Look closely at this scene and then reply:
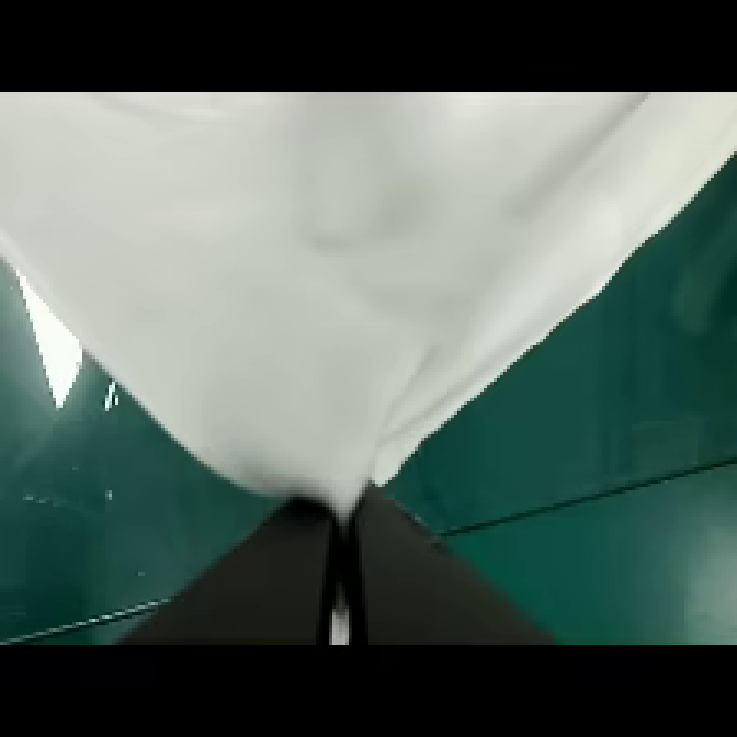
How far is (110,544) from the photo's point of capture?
35.2cm

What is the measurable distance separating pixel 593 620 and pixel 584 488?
0.081 metres

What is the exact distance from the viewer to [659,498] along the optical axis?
0.412 meters

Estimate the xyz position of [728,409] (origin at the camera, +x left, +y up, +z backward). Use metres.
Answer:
(-0.198, -0.015, -0.406)

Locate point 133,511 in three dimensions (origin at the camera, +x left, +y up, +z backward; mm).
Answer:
(93, -58, -350)

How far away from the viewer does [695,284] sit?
0.379m

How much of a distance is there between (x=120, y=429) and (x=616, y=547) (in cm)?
26.1

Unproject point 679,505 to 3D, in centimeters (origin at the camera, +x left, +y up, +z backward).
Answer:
(-17.7, -6.5, -41.7)

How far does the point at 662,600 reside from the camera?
1.424 ft

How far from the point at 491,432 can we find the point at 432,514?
0.161 feet

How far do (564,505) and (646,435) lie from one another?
5.4 cm

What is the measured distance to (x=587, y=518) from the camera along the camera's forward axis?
406 millimetres

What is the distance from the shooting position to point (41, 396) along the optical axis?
0.326 metres

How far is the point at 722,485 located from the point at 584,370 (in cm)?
11.2

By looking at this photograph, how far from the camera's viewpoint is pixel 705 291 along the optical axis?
1.251ft

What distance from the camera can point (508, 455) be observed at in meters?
0.384

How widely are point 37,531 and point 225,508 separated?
0.266 feet

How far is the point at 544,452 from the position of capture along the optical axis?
38.8 centimetres
